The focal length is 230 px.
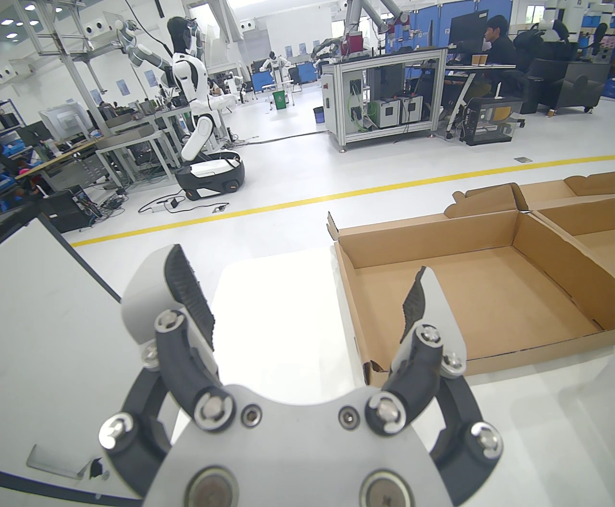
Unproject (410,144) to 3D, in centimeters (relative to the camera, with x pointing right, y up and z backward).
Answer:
(128.7, 132.1, -263.9)

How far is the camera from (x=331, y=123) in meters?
2.893

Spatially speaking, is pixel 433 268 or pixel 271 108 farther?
pixel 271 108

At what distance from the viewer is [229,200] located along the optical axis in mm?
2372

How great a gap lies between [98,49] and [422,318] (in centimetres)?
505.4

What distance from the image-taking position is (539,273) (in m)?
0.334

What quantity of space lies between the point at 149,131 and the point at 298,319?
3.743 m

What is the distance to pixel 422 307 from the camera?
95mm

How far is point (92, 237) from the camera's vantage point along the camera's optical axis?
2288 millimetres

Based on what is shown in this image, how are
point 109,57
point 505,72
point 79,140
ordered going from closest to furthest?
point 505,72, point 79,140, point 109,57

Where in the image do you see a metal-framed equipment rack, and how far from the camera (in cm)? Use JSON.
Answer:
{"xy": [384, 91], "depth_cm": 277.7}

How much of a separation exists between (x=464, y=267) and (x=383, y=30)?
145.52 inches

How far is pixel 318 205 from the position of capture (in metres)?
1.992

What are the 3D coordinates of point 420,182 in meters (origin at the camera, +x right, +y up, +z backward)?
(1.054, 0.657, -1.989)

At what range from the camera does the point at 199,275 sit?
1.571 metres

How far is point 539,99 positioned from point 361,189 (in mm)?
3136

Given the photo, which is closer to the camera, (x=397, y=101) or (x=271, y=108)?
(x=397, y=101)

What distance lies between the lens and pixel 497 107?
2194mm

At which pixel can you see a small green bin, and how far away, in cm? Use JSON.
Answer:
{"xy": [279, 99], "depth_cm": 579.4}
